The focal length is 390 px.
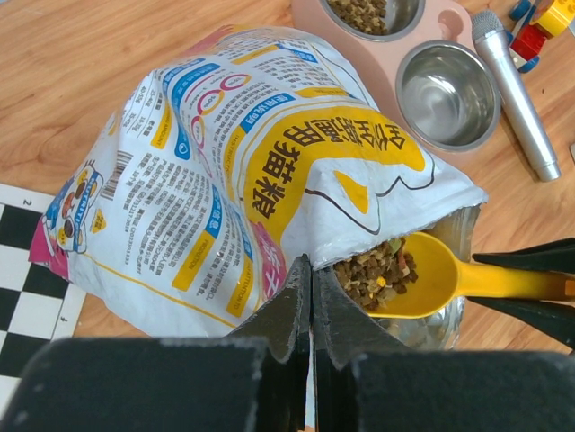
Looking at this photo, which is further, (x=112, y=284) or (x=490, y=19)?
(x=490, y=19)

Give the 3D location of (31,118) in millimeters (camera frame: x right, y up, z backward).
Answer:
(-252, 96, -401)

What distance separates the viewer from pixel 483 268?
25.7 cm

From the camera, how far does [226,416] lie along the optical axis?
0.101 feet

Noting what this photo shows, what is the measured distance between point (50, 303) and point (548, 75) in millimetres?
678

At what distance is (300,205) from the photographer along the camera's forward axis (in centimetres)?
15.8

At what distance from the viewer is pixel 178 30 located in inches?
17.34

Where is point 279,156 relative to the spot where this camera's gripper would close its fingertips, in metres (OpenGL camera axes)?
(-0.013, 0.045, -0.024)

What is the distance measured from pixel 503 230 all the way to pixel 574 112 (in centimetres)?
22.2

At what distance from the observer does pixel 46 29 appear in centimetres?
41.6

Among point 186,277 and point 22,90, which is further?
point 22,90

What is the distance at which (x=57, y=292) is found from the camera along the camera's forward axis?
0.382m

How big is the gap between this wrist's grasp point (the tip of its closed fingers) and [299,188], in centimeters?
3.3

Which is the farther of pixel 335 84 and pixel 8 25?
pixel 8 25

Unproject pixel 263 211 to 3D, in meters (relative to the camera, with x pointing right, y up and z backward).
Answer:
(-0.010, 0.002, -0.170)

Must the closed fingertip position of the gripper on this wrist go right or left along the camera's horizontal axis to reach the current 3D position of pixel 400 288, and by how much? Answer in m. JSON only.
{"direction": "right", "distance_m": 0.068}

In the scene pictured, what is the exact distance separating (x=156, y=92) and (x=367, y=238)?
17.2cm

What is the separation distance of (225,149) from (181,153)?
5.2cm

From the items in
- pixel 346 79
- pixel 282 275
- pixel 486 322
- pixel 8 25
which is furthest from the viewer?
pixel 486 322

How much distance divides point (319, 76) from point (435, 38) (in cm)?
29.3

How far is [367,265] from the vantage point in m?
0.250

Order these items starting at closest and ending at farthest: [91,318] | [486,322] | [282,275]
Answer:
[282,275], [91,318], [486,322]

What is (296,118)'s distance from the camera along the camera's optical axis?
0.185 meters

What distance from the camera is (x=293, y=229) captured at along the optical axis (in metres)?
0.157

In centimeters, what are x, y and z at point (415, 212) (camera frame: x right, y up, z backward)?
(6.4, 0.2, -18.9)

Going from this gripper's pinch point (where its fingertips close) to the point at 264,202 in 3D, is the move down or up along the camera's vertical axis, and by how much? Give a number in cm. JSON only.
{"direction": "up", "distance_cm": 2.5}
